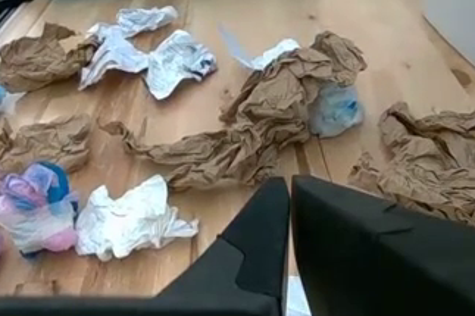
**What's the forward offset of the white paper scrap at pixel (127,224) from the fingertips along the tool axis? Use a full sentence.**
Measured along the approach axis, the fingertips are short of the white paper scrap at pixel (127,224) by 14.7 cm.

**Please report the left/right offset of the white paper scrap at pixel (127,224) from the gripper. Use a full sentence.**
The off-center distance of the white paper scrap at pixel (127,224) from the gripper centerline is 7.9 cm left.

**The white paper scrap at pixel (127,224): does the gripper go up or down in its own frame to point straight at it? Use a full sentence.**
In the tool frame, the vertical direction toward the white paper scrap at pixel (127,224) is down.

